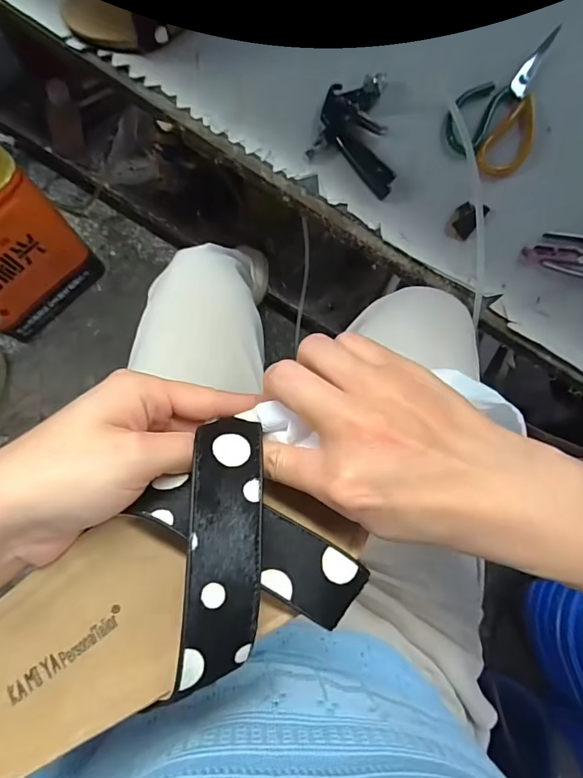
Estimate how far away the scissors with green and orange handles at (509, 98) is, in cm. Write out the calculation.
Endpoints: (559, 25), (454, 153)
Real span ≈ 19.4 cm
Apparent span = sqrt((559 - 454)^2 + (153 - 25)^2) = 166 px
Focal length ≈ 450 px
Distance from the camera = focal length * real span / apparent span = 450 * 19.4 / 166 = 52.6 cm
